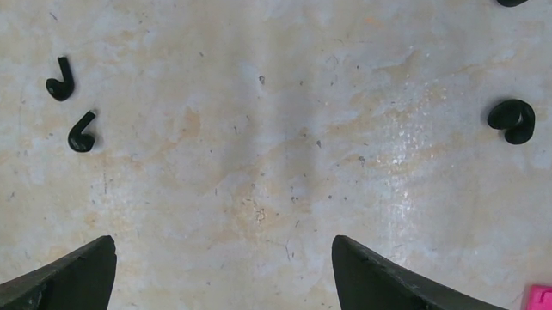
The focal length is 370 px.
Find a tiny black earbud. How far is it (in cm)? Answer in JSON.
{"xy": [59, 88], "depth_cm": 26.5}
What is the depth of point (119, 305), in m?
0.306
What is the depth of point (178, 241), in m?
0.283
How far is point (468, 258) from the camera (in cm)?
24.5
